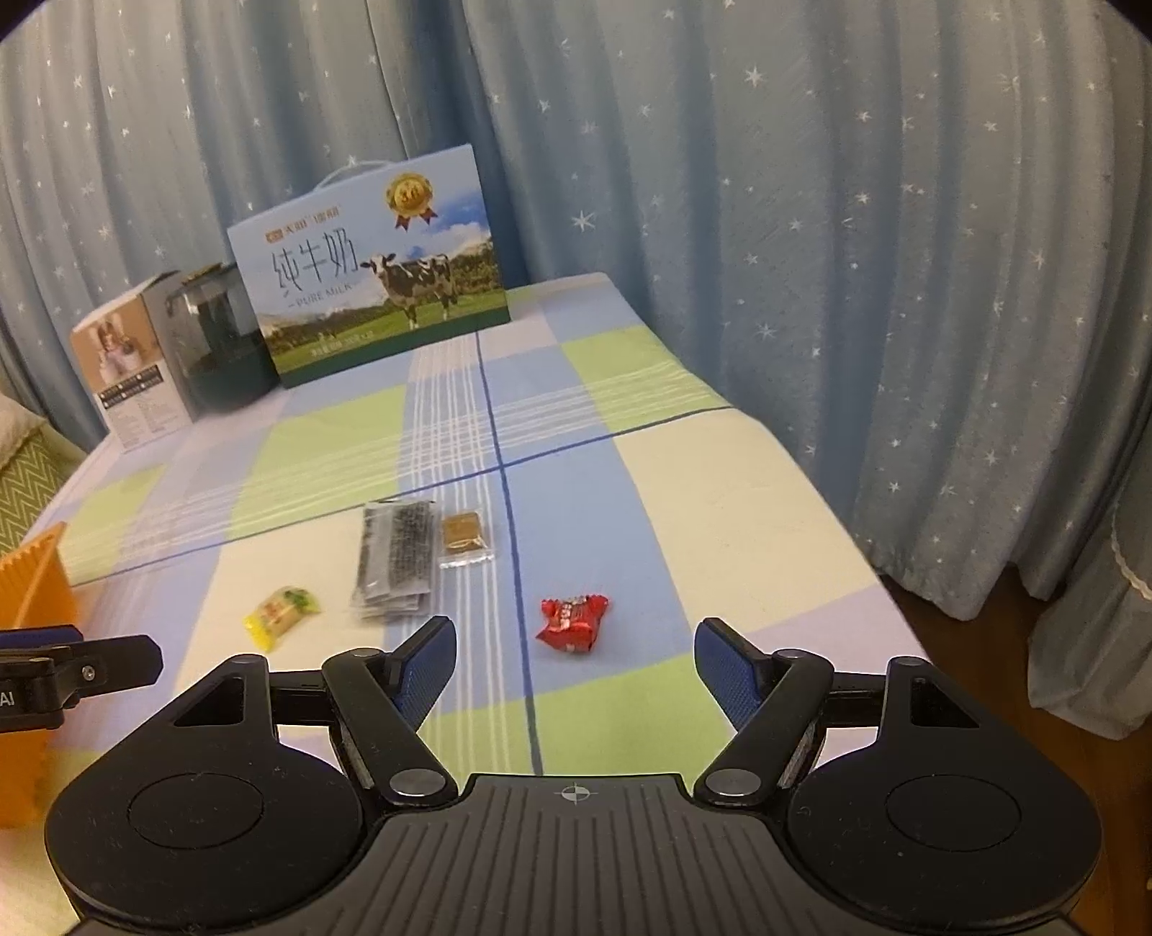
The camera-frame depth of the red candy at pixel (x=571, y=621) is 9 inches.
